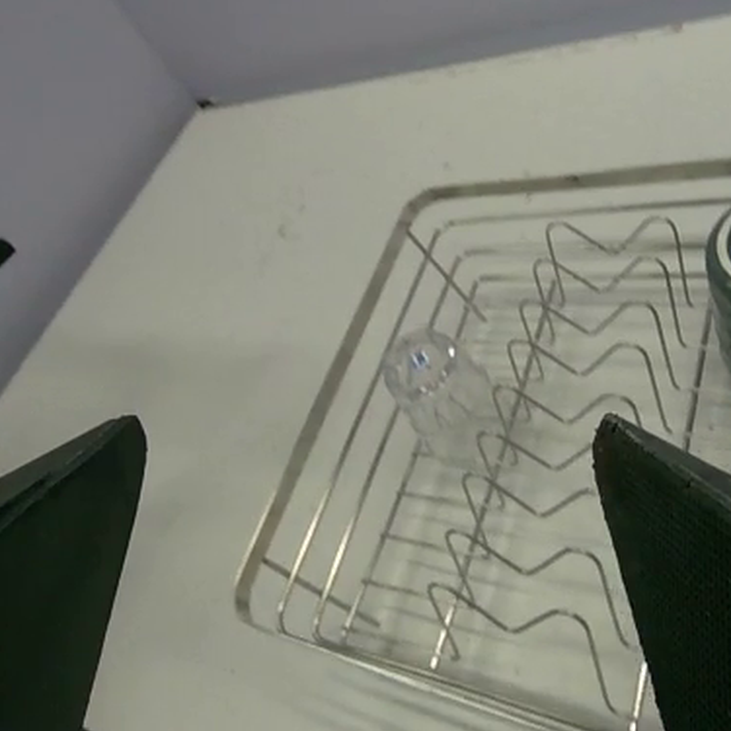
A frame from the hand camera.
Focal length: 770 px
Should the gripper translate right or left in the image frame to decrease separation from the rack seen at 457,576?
Right.

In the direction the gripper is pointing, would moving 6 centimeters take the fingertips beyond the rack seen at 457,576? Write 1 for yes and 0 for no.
0

